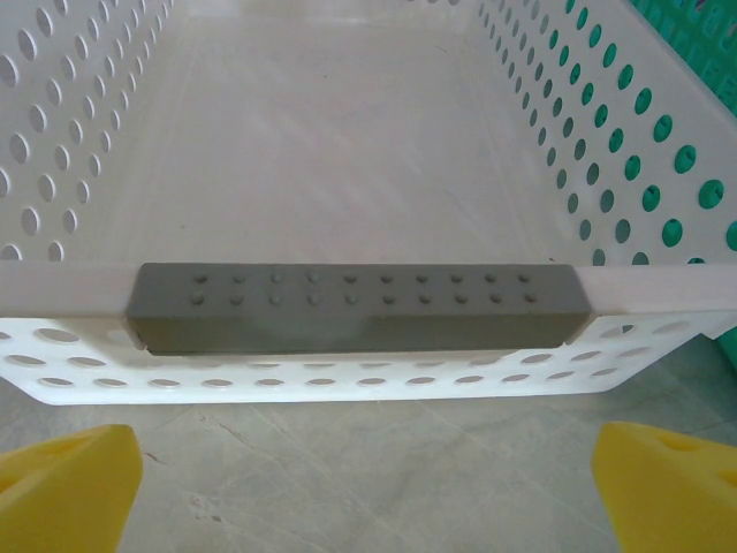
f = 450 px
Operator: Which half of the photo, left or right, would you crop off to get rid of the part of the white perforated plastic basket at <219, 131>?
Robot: left
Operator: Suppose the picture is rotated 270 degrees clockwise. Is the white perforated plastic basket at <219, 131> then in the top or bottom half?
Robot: bottom
